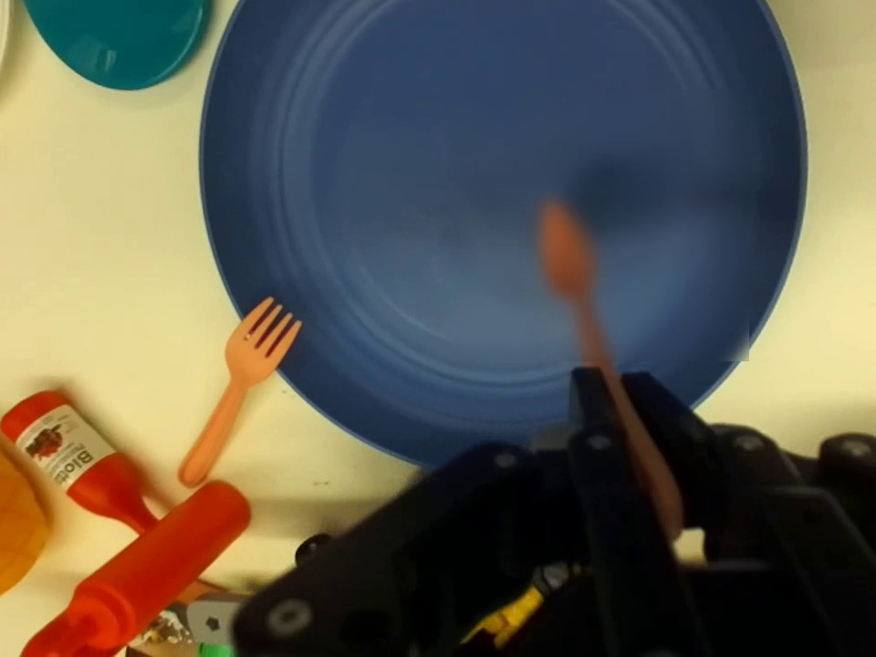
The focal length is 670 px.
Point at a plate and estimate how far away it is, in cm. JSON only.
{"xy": [453, 182], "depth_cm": 30.2}
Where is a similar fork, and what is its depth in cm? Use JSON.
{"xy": [247, 366], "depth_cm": 31.1}
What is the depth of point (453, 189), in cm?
30.3
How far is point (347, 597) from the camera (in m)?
0.09
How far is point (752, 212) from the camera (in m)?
0.26
